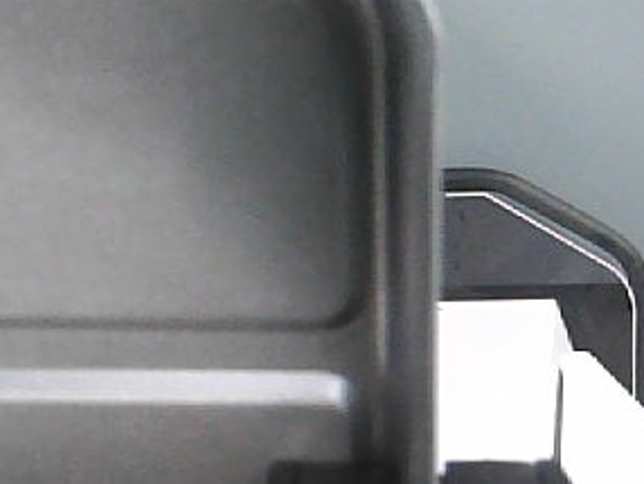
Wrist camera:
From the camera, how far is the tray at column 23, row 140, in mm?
Close to 115mm.
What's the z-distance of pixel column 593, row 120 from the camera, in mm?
Depth: 947mm.
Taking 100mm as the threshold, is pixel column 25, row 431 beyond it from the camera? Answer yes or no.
Yes.
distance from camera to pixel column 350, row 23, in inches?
Depth: 4.1in.
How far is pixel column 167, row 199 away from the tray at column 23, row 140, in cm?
It comes to 1.6cm.
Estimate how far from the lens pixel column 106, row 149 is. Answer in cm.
That's 11.3cm.
